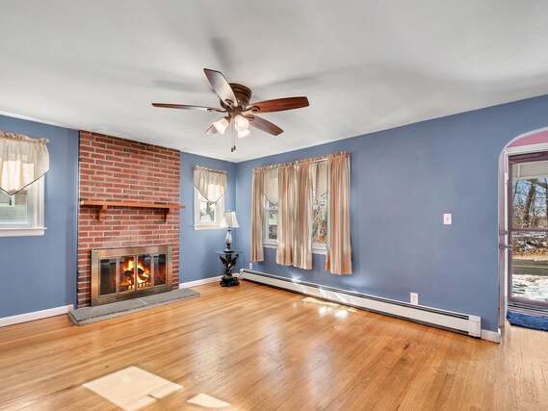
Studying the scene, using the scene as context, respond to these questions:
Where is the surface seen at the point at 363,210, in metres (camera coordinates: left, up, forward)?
(-1.28, -0.07, 3.76)

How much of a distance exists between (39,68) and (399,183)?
3845 mm

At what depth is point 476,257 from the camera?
9.37ft

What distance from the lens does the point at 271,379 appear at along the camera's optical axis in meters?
2.10

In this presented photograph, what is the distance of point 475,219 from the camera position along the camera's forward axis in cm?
287

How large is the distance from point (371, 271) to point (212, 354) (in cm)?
229

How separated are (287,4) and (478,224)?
9.44 feet

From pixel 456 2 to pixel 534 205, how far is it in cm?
388

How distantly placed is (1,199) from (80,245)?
3.17 feet

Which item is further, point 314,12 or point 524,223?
point 524,223

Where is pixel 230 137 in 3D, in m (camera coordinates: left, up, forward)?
(0.64, 1.01, 3.95)

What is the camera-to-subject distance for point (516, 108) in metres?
2.66

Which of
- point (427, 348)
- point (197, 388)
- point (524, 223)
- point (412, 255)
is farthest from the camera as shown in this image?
point (524, 223)

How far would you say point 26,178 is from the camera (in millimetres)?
3198

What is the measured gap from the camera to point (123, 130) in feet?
12.1

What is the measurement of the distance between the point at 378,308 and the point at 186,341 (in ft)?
7.94

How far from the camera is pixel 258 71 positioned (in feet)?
7.04

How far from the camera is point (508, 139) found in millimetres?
2707

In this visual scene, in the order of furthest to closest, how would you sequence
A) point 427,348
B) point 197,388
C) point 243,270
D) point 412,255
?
point 243,270 → point 412,255 → point 427,348 → point 197,388

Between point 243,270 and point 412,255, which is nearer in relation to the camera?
point 412,255

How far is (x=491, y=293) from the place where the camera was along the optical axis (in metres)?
2.76

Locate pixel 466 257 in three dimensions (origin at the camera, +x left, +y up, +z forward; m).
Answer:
(-2.14, -0.58, 2.92)

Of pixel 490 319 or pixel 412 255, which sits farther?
pixel 412 255
